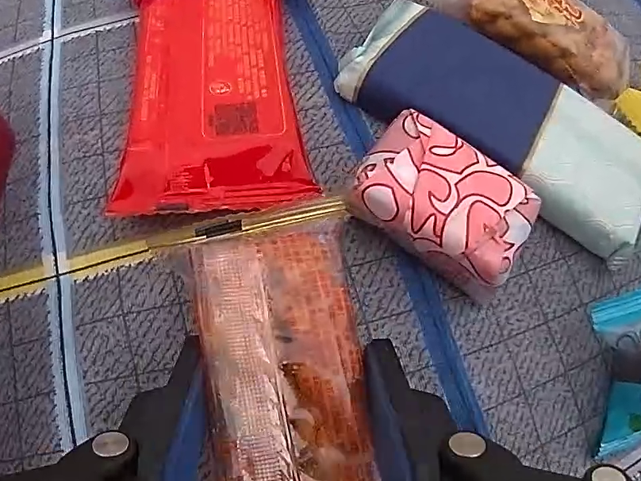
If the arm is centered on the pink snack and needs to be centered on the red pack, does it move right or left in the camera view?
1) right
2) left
2)
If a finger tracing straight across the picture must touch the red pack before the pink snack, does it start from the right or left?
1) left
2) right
1)
